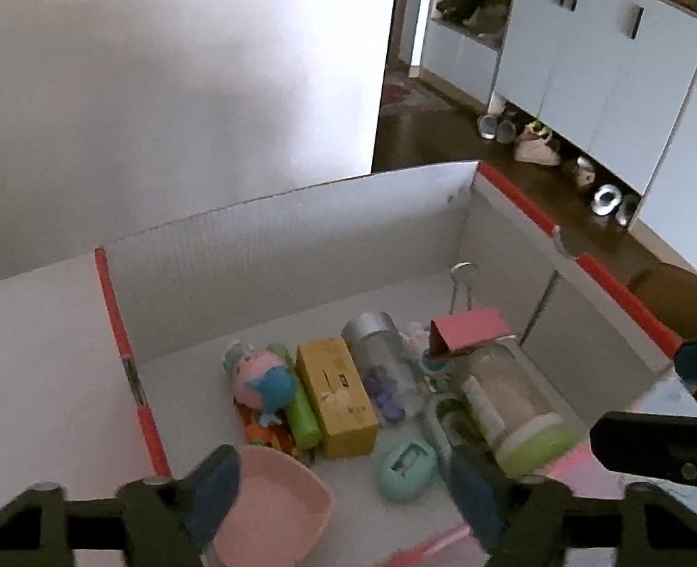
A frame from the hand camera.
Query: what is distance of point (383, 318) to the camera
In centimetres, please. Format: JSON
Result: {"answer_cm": 34.0}
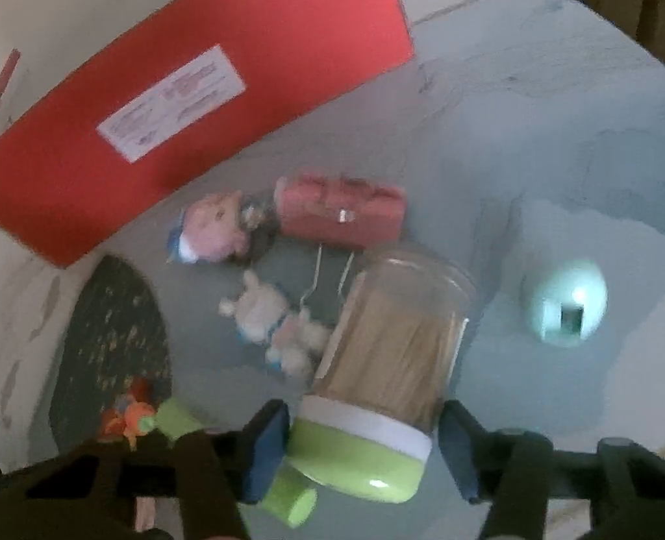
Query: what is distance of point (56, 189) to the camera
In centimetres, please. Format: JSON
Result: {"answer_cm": 25.7}
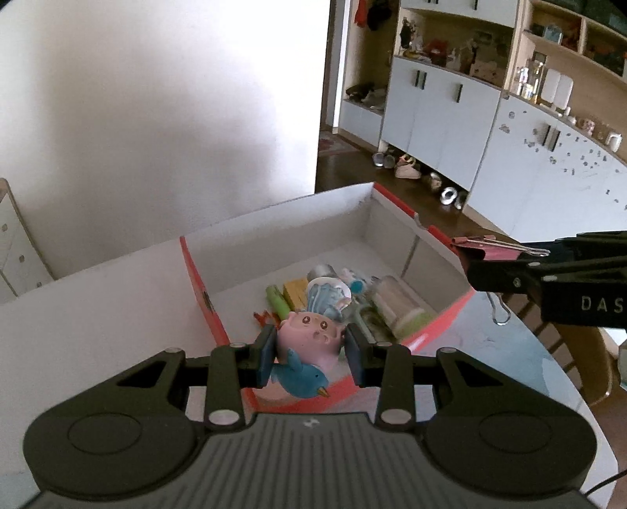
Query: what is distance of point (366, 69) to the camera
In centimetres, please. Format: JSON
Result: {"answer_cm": 253.9}
